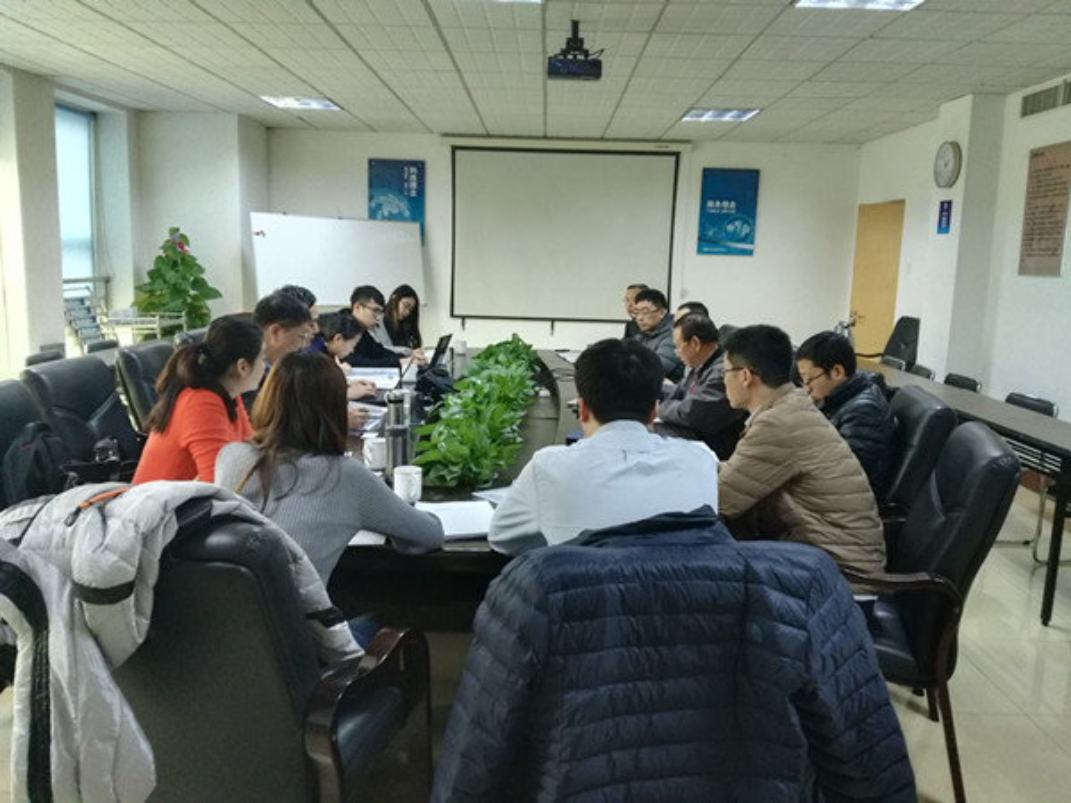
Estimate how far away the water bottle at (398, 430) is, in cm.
299.7
